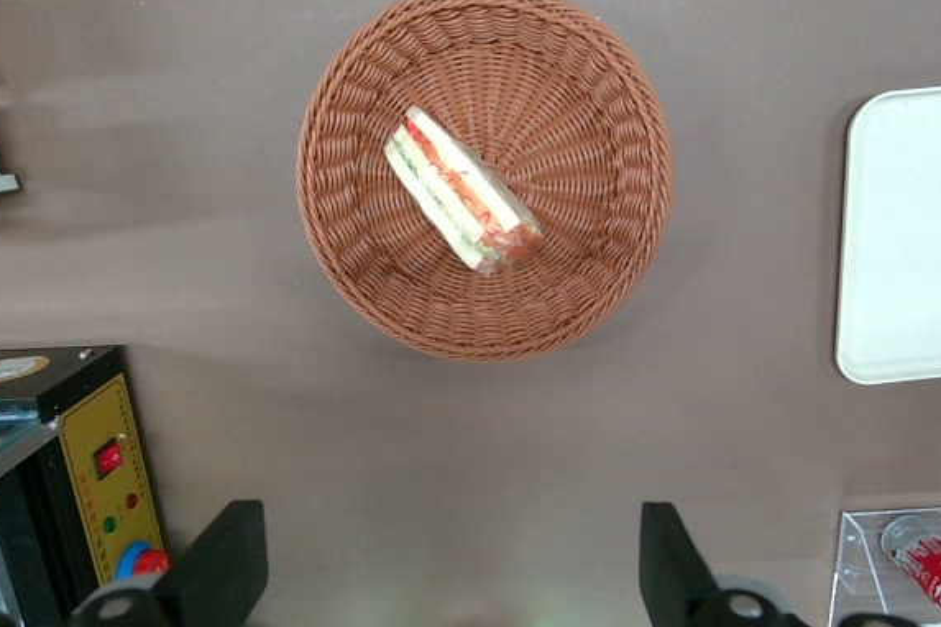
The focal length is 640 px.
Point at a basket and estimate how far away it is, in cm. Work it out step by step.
Position in the image: (524, 77)
Edge pixels: (351, 39), (617, 305)
Apparent size = √((617 − 351)² + (305 − 39)²) = 376 px
Actual size ≈ 28.9 cm
Depth = focal length × actual size / apparent size = 640 × 28.9 / 376 = 49.2 cm
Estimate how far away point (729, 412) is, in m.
0.620
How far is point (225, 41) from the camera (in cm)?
51.7
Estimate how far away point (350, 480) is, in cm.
63.8
